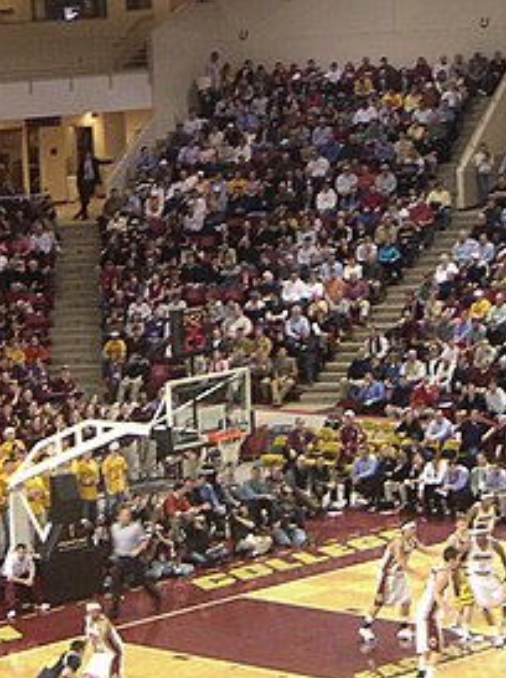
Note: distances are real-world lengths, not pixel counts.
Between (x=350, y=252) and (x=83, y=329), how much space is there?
4793 mm

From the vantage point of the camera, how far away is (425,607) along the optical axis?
68.9 feet

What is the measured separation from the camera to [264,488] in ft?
93.6

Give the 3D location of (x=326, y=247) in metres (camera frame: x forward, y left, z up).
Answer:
(37.39, -1.26, 1.58)

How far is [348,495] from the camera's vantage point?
3001cm

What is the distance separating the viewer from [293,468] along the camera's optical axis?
2923cm

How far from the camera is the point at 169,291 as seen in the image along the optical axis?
36.7 m

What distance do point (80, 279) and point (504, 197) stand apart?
7.76m

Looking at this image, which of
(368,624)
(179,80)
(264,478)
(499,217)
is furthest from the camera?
(179,80)

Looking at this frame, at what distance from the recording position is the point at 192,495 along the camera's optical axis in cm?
2780

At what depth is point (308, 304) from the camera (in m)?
35.5

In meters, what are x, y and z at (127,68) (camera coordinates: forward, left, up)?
(45.59, 2.64, 5.71)

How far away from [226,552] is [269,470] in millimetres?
1699

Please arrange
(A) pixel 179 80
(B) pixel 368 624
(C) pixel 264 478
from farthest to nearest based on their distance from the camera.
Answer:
1. (A) pixel 179 80
2. (C) pixel 264 478
3. (B) pixel 368 624

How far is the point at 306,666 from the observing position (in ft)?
72.9

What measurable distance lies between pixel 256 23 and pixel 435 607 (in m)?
25.9

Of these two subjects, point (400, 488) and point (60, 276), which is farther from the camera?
point (60, 276)

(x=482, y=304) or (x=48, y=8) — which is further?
(x=48, y=8)

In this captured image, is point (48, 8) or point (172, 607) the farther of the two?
point (48, 8)

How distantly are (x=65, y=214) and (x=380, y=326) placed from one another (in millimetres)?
12003

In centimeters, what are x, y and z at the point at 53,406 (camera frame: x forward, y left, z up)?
(3159, 292, -98)

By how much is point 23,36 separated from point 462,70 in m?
9.42

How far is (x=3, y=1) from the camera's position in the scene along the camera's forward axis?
148ft
